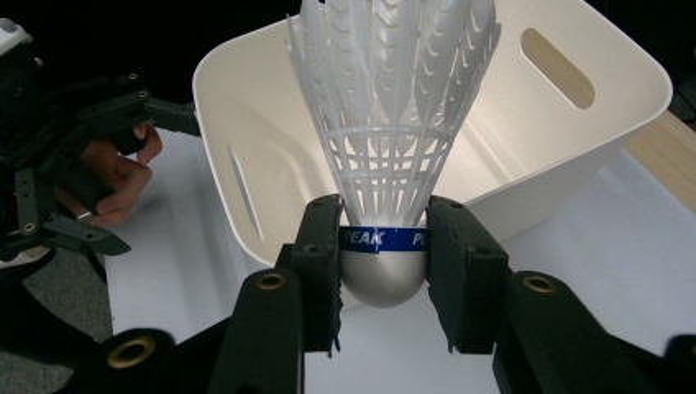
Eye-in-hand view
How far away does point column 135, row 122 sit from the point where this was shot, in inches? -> Roughly 10.3 inches
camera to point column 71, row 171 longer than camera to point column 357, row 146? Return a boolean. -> True
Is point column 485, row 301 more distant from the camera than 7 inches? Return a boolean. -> False
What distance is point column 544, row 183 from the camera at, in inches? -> Roughly 7.9 inches
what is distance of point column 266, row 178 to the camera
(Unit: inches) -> Roughly 12.8 inches
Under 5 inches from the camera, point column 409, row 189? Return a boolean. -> True
